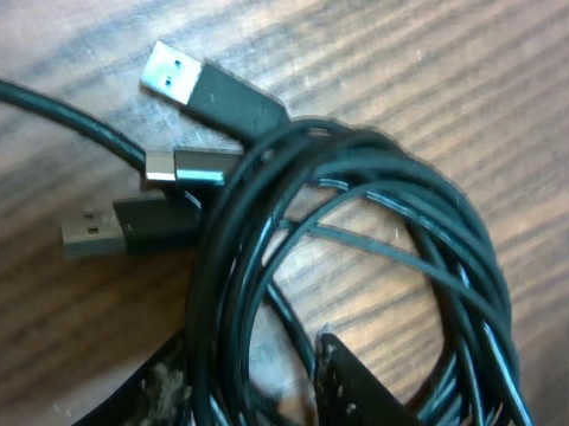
A string stretched from pixel (448, 148) to pixel (72, 376) would measure 14 cm.
A string stretched from pixel (332, 113) to pixel (427, 33) would measure 5 cm.
A string stretched from pixel (145, 26) to pixel (460, 402) would measure 16 cm.
